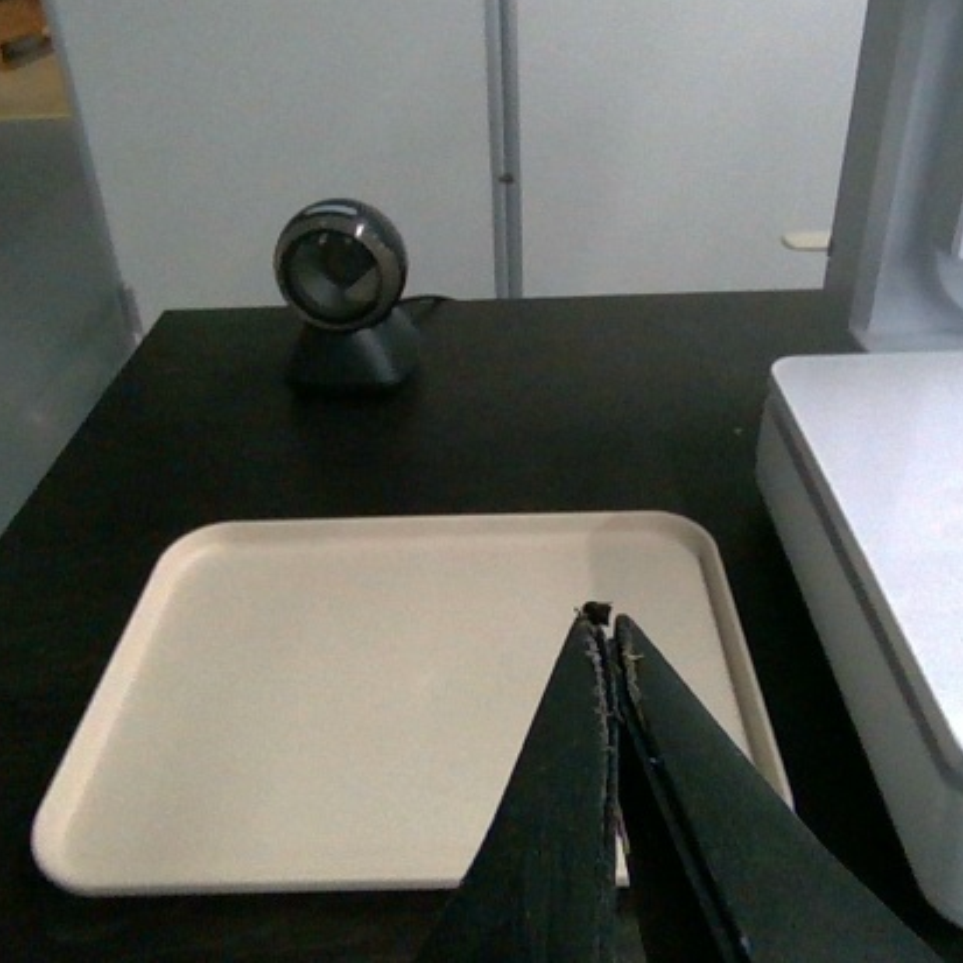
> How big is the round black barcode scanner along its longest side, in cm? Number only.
13
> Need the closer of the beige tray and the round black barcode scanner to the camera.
beige tray
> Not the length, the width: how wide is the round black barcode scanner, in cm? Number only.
8
